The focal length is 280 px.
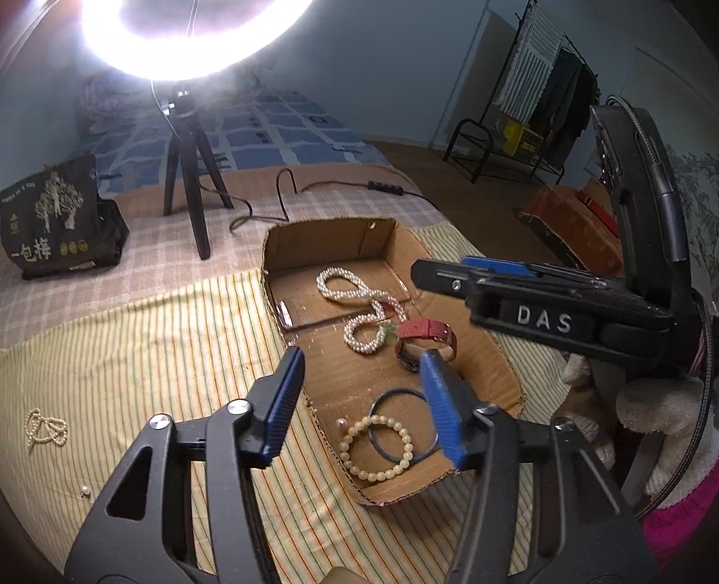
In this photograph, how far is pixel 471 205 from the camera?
1.39 m

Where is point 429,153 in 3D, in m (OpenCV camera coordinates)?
(0.503, -0.942, 1.814)

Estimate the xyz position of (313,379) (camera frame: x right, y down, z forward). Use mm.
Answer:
(-41, 84, 229)

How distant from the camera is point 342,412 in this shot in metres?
0.21

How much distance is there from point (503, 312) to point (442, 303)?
0.619ft

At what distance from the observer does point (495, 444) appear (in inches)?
2.31

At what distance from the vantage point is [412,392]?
238 mm

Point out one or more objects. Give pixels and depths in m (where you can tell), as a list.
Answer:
- open cardboard box (324, 238): 0.303 m
- red watch (427, 333): 0.226 m
- pearl necklace (379, 314)
- blue bangle (402, 422)
- bead bracelet (378, 449)
- loose pearl (85, 491)

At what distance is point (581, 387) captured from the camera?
9.9 centimetres

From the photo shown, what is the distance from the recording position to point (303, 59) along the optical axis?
3.619 feet

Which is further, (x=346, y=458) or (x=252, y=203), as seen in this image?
(x=252, y=203)

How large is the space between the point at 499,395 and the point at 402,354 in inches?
4.11

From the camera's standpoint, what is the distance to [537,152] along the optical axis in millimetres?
1759

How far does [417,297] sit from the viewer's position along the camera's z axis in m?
0.32

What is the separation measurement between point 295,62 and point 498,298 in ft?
5.25

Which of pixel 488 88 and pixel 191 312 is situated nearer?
pixel 191 312

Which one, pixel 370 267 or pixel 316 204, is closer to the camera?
pixel 370 267

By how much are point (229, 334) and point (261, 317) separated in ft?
0.12
